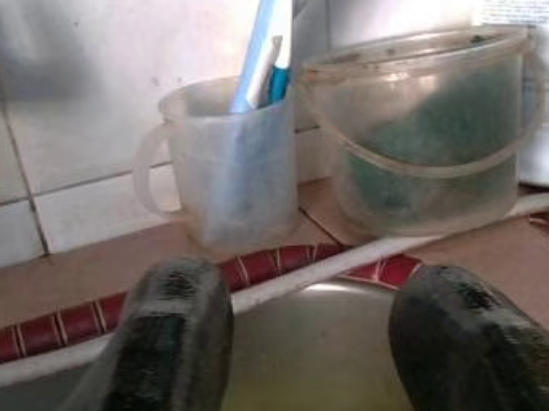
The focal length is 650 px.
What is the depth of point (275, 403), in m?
0.354
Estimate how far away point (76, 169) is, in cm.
35.5
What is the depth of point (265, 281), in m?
0.322
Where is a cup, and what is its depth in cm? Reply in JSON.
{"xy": [233, 161], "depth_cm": 31.8}
